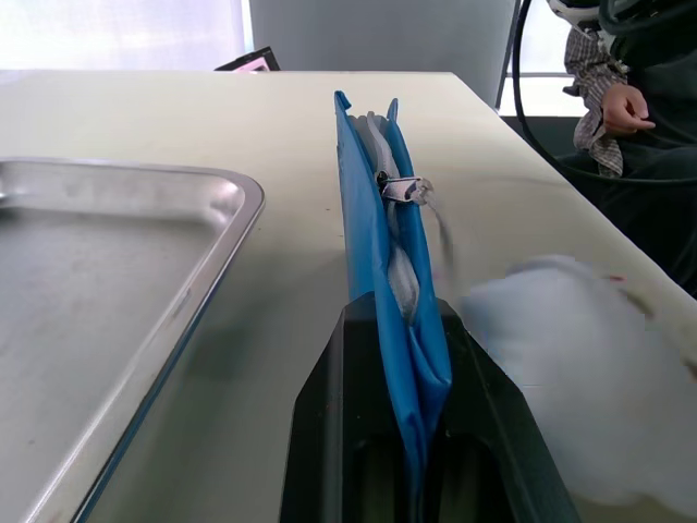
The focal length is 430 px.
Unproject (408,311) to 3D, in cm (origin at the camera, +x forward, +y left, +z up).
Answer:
(7.1, -1.0, -0.8)

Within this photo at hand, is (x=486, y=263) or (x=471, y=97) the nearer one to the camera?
(x=486, y=263)

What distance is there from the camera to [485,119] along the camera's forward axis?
1.539ft

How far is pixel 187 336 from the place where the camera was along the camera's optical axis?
15.8cm

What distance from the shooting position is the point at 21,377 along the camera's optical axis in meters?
0.171

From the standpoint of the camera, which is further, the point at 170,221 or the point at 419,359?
the point at 170,221

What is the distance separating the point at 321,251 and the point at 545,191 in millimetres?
176

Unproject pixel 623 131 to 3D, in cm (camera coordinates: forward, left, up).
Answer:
(90.4, -58.7, 27.7)

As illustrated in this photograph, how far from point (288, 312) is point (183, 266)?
71mm

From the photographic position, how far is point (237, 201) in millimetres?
247

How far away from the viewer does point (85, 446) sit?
0.119 m

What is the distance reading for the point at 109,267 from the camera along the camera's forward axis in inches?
9.06

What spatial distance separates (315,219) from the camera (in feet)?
0.877

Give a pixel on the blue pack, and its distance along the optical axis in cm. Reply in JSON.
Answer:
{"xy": [377, 218], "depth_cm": 8.9}

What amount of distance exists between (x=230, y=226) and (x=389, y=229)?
0.145 metres

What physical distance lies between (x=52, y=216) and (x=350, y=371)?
0.288 meters

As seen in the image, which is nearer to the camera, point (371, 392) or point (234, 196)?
point (371, 392)

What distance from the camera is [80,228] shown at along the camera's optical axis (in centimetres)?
26.4
